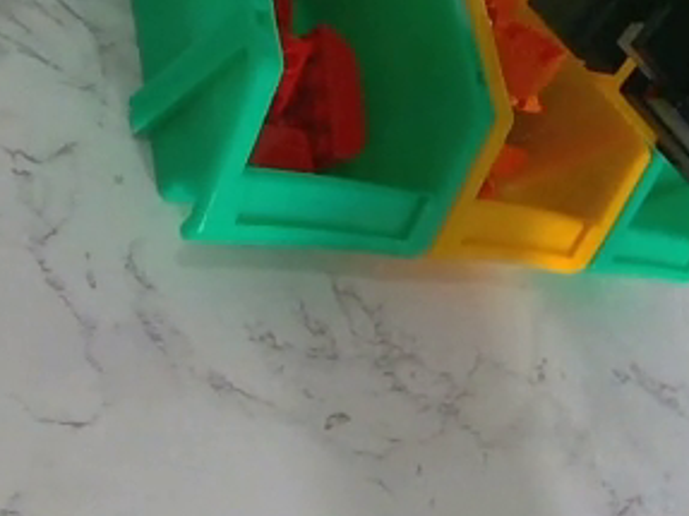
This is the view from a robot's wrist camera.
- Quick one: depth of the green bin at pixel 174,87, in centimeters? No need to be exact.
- Around 33 cm
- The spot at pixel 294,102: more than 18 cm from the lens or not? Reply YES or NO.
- YES
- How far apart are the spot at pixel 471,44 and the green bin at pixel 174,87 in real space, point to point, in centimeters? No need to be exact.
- Around 12 cm
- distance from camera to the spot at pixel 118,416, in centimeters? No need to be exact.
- Around 30 cm
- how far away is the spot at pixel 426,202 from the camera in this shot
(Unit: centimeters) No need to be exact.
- Around 38 cm
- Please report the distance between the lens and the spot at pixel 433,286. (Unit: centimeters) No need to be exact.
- Around 45 cm
